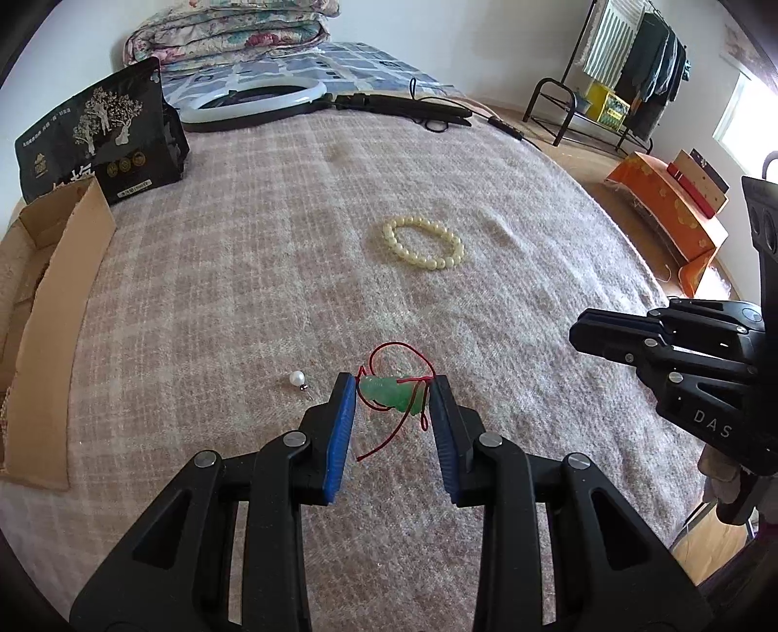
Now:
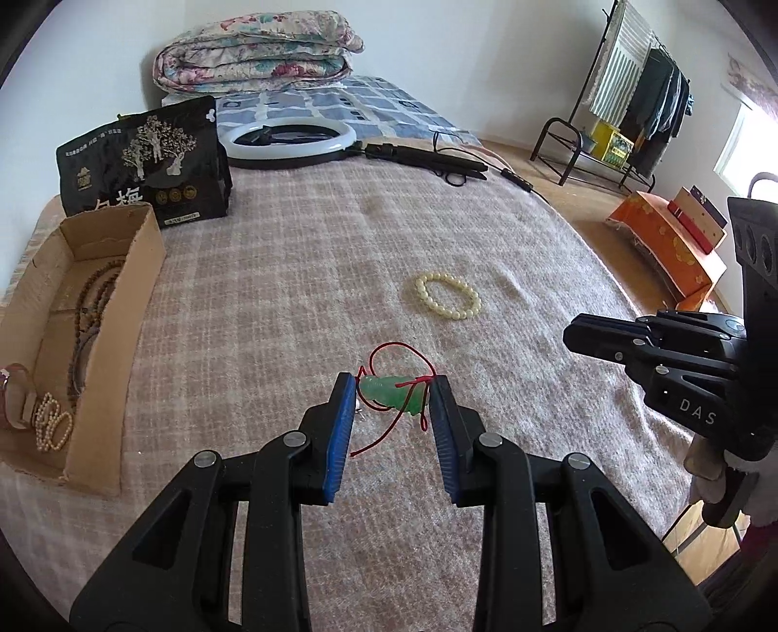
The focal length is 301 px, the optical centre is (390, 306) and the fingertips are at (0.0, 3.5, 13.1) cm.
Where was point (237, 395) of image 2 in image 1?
[168, 372]
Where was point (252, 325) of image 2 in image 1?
[189, 291]
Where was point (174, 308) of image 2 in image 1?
[117, 282]
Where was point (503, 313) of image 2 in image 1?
[493, 262]
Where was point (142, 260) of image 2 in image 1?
[83, 234]
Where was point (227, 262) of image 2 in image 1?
[172, 226]
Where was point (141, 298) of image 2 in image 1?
[85, 275]
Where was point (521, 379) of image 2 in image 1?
[518, 342]
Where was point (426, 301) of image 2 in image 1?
[395, 248]
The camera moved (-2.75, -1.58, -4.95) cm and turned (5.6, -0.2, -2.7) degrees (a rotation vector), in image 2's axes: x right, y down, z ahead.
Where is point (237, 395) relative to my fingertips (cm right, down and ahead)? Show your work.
In image 1: (168, 372)
Lens distortion: too large to triangulate
Depth ≈ 19.0 cm
Right of the camera ≈ -11.0 cm
Down from the camera ≈ 6.4 cm
From the fingertips = (right, down, depth) − fingertips = (-11.0, 6.4, 19.0) − (0.0, 3.5, 13.1) = (-11.0, 2.9, 5.9) cm
Would the fingertips close on that exact spot? no
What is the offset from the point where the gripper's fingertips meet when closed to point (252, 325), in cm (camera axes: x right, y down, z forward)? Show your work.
In image 1: (189, 291)
Lens distortion: too large to triangulate
Depth ≈ 22.8 cm
Right of the camera ≈ -11.3 cm
Down from the camera ≈ 1.6 cm
From the fingertips = (right, down, depth) − fingertips = (-11.3, 1.6, 22.8) − (0.0, 3.5, 13.1) = (-11.3, -1.9, 9.7) cm
Would the fingertips close on that exact spot? no
